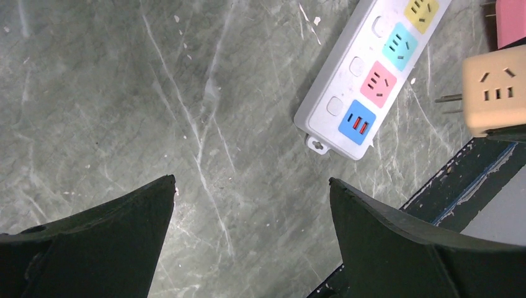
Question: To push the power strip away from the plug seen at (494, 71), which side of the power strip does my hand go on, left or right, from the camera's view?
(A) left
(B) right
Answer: B

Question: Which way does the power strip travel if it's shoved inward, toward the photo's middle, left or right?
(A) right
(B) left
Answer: B

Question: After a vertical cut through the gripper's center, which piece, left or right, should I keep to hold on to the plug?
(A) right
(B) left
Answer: A

